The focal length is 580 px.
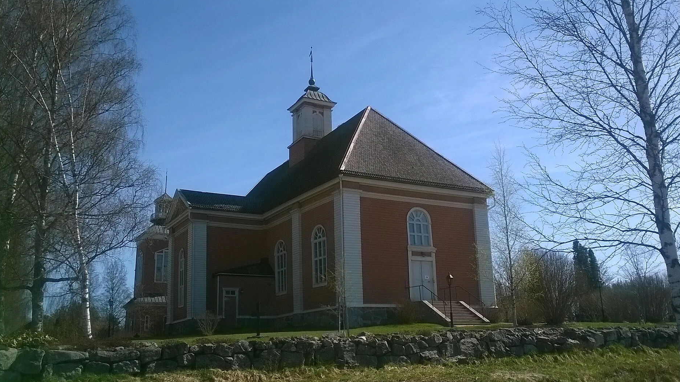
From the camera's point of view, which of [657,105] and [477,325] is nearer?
[657,105]

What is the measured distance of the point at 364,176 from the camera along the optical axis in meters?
25.7

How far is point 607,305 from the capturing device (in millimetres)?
37777

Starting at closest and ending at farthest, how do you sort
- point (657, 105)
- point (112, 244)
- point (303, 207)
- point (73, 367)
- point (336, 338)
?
1. point (657, 105)
2. point (73, 367)
3. point (336, 338)
4. point (112, 244)
5. point (303, 207)

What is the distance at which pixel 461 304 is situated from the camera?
25983mm

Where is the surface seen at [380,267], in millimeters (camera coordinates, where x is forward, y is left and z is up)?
(25554, -1788, -3354)

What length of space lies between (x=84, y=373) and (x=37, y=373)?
894 millimetres

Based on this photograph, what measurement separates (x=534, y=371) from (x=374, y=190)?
503 inches

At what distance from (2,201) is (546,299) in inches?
758

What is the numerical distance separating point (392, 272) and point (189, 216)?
40.5ft

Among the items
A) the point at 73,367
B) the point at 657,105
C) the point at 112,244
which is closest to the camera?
the point at 657,105

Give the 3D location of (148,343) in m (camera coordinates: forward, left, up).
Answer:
(13.31, 4.41, -3.52)

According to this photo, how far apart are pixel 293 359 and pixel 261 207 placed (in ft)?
66.3

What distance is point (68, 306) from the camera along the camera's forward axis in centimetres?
2660

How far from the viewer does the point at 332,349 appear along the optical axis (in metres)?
14.4

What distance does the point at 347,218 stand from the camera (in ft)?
82.3

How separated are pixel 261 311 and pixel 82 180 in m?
15.9

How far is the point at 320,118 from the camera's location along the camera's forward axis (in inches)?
1427

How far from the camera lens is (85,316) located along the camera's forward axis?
51.9 feet

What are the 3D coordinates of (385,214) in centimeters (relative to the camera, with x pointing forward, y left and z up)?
(2640, -208, -108)

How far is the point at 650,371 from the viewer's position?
15377 millimetres

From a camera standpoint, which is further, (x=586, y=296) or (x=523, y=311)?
(x=586, y=296)

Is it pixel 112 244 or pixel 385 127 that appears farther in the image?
pixel 385 127
